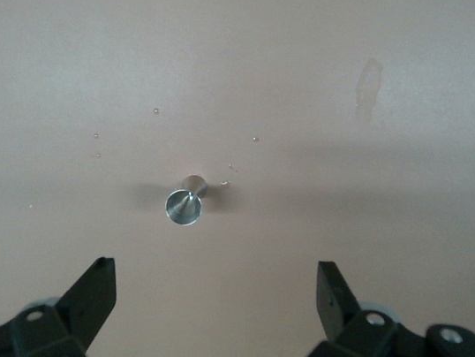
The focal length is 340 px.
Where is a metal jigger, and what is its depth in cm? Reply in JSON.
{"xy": [184, 206], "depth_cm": 45.5}
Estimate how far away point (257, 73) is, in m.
0.546
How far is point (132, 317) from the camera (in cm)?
58.5
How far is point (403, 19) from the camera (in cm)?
54.1
